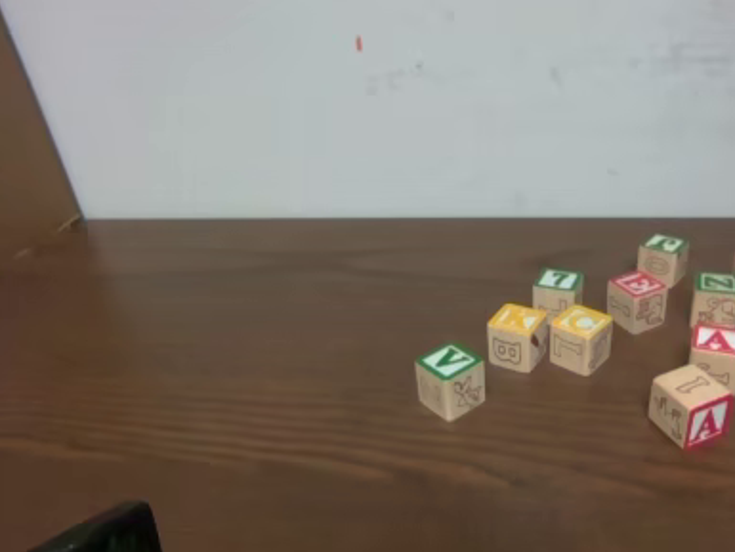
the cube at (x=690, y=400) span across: 0.05 metres
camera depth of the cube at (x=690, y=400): 0.32 metres
